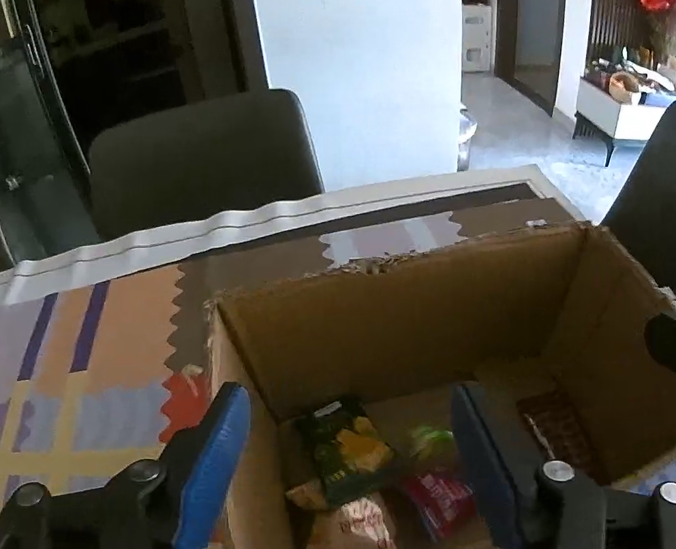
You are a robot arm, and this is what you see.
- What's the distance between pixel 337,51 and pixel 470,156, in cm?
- About 117.1 centimetres
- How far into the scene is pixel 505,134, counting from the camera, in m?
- About 2.218 metres
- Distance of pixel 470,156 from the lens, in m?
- About 2.031 metres
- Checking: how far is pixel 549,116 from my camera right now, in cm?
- About 239.6 centimetres
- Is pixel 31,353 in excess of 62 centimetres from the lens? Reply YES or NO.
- NO
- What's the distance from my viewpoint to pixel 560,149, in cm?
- About 206.9 centimetres
